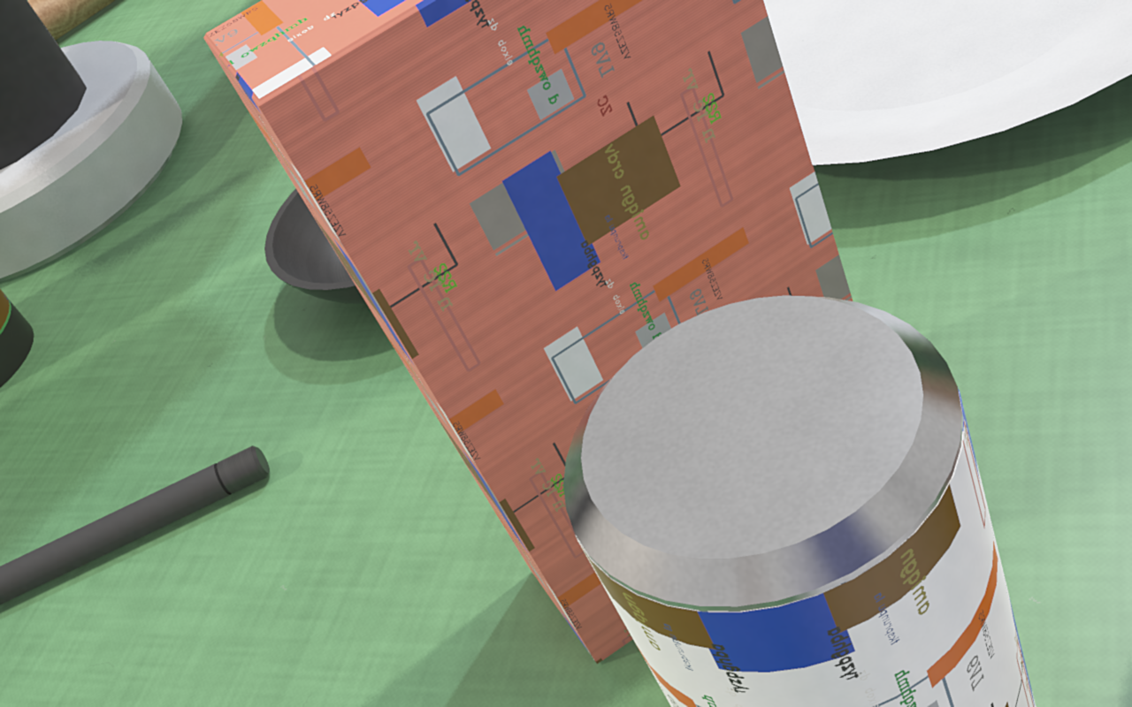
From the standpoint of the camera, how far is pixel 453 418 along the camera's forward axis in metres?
0.266

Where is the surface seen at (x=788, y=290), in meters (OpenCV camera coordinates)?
(0.048, -0.014, 0.290)

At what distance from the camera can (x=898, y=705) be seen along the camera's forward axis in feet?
0.570

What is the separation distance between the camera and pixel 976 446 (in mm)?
328

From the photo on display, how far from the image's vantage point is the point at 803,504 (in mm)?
160

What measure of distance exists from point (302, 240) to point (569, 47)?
0.846ft

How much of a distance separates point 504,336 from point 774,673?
0.111 meters

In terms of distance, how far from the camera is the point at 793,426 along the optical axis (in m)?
0.170

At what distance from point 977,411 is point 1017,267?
0.173 feet

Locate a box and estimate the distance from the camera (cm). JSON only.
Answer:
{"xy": [538, 207], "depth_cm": 25.1}

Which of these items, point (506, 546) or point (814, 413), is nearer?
point (814, 413)

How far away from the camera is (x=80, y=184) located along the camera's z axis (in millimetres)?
559

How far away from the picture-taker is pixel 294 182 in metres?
0.262

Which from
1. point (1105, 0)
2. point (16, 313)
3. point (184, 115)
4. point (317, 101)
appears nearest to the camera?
point (317, 101)

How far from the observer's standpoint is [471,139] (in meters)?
0.238

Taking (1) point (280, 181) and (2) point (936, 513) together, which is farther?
(1) point (280, 181)

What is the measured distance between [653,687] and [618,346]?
0.087 m

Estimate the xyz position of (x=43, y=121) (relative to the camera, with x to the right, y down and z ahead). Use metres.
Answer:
(-0.221, -0.098, 0.571)
